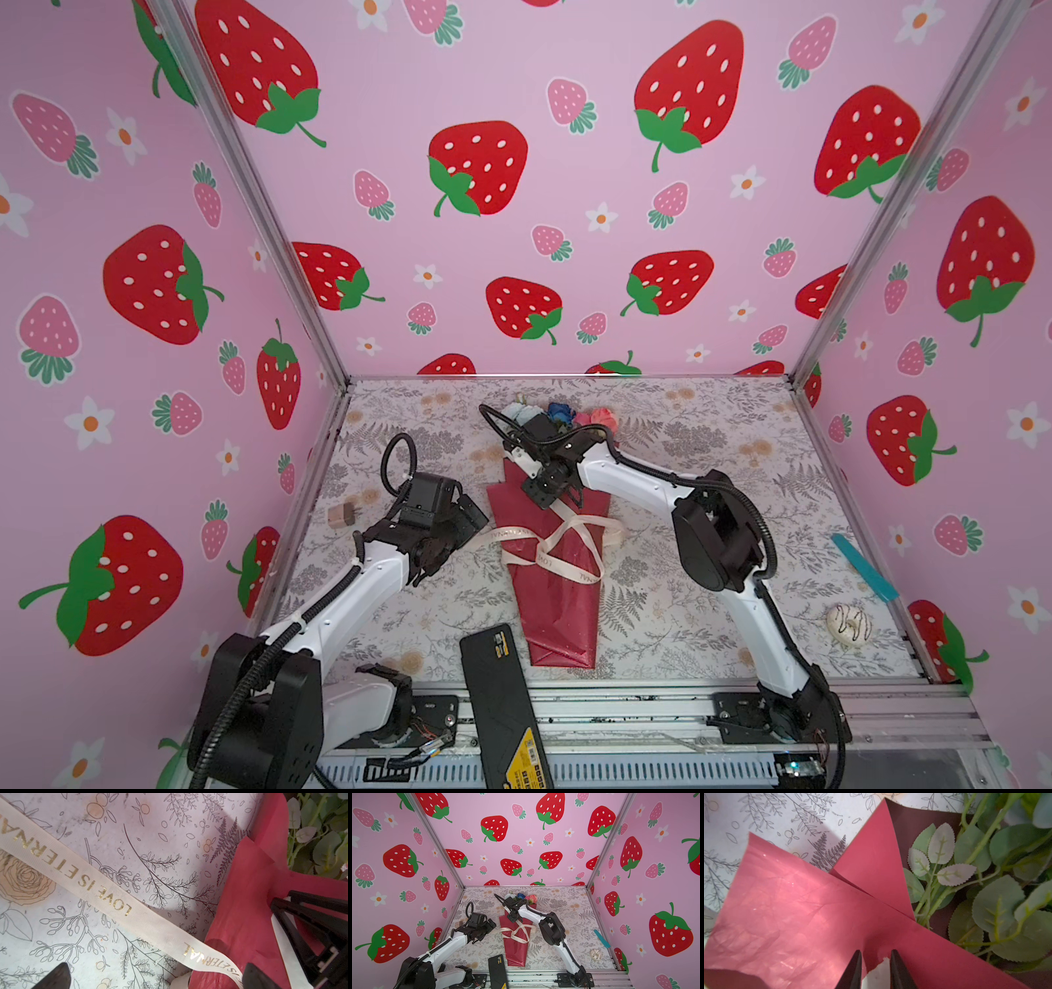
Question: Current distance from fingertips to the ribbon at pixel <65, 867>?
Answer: ~9.6 centimeters

